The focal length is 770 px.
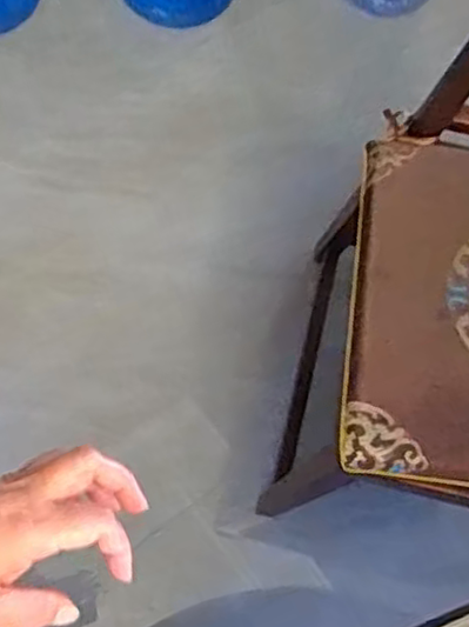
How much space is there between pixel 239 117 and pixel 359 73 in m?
0.26

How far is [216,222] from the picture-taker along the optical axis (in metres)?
1.46

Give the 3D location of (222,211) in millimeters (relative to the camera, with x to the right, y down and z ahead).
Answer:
(-27, -196, 1474)

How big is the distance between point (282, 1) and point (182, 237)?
0.61 m

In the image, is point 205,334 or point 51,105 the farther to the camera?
point 51,105

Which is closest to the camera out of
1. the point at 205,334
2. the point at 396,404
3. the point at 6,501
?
the point at 6,501

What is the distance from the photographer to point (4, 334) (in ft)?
4.25

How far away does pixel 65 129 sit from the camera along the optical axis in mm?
1528

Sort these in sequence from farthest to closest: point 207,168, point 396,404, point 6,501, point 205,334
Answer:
point 207,168, point 205,334, point 396,404, point 6,501

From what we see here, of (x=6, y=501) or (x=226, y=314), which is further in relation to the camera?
(x=226, y=314)

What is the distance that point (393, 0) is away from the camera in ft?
5.47

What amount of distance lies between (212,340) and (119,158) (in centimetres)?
43.7

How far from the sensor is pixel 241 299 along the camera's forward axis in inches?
55.44

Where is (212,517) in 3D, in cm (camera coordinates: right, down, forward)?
(-4.1, 33.7, 128.3)

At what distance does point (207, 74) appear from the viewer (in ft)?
5.34

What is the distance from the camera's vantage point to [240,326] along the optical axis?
54.70 inches

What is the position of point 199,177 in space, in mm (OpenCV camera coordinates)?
(-74, -269, 1509)

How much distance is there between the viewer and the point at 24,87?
5.063 feet

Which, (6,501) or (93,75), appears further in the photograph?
(93,75)

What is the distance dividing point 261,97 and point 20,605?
1.37m

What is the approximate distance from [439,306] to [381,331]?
77 millimetres

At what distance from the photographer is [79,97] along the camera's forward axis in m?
1.56

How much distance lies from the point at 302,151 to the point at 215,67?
0.28m
